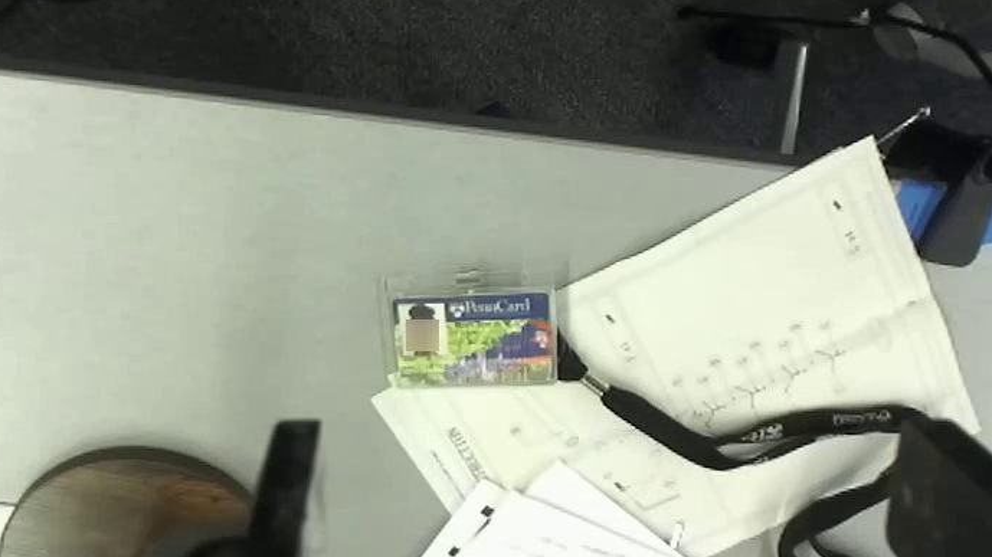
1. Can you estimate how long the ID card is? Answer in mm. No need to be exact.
86
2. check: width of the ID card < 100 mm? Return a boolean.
True
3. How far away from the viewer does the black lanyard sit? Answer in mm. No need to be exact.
602
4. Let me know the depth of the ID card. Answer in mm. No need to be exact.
577
